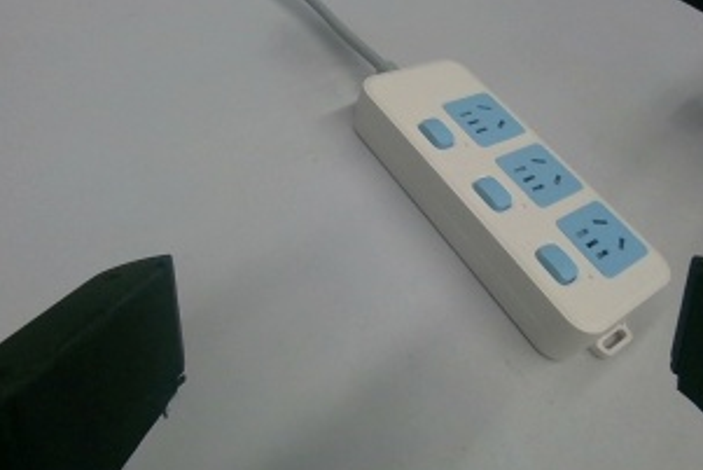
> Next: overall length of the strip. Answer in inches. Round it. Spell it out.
Seven inches.
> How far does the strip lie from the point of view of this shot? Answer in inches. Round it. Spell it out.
Nine inches.
